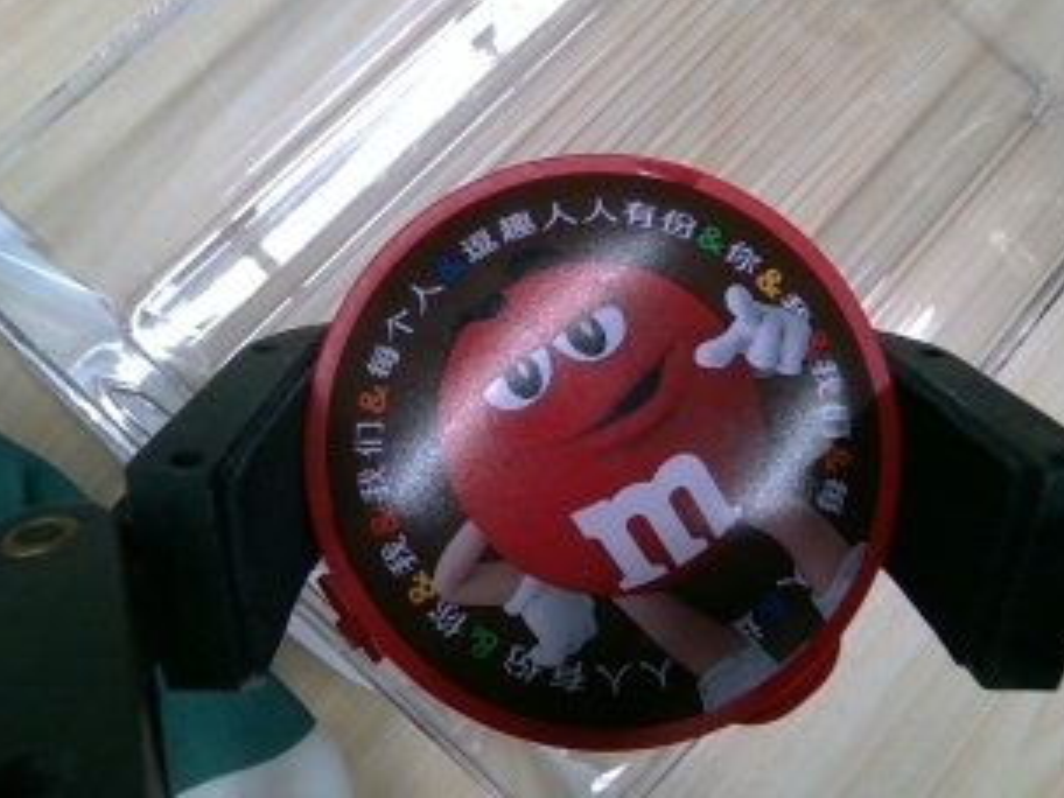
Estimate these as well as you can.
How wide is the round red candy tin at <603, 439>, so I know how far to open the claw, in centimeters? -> around 6.3 cm
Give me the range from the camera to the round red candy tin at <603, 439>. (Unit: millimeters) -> around 79 mm
